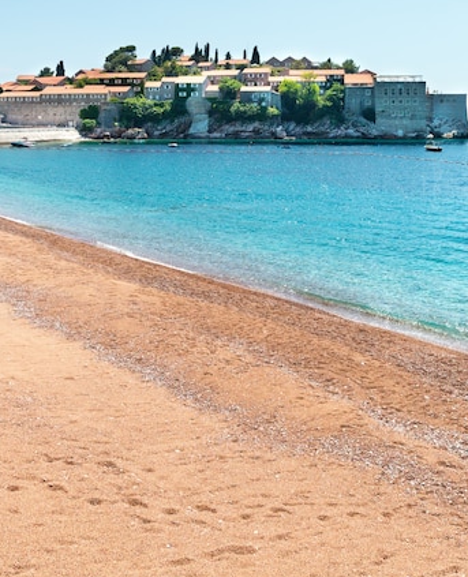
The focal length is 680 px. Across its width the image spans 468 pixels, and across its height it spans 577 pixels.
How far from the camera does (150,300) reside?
57.6ft

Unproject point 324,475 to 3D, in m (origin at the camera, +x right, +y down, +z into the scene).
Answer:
(1.15, 2.38, 8.99)

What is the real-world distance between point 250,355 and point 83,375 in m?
3.54

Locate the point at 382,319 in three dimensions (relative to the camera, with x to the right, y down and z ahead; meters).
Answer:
(3.80, 0.79, 17.72)

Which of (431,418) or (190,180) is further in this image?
(190,180)

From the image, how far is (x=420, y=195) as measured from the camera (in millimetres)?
51744

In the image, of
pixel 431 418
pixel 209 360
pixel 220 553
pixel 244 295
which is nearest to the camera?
pixel 220 553

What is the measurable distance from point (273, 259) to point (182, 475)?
17.2 meters

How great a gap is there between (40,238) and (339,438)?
2118 centimetres

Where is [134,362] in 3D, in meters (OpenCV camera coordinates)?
(-1.88, 1.38, 12.89)

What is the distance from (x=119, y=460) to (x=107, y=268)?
46.4 ft

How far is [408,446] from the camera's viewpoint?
10.1 metres

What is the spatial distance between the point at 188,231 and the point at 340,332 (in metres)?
17.5

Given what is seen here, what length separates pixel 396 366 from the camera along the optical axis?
45.2 feet

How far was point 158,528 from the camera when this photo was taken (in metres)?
7.32

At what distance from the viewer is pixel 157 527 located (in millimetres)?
7344

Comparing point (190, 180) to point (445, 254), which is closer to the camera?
point (445, 254)

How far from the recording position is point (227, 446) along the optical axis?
377 inches

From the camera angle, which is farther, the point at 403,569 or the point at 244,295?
the point at 244,295

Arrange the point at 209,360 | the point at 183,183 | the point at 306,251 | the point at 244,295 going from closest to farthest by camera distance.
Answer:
the point at 209,360, the point at 244,295, the point at 306,251, the point at 183,183

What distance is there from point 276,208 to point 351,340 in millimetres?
27781

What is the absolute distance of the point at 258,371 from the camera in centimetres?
1280

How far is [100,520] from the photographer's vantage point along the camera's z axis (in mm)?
7356
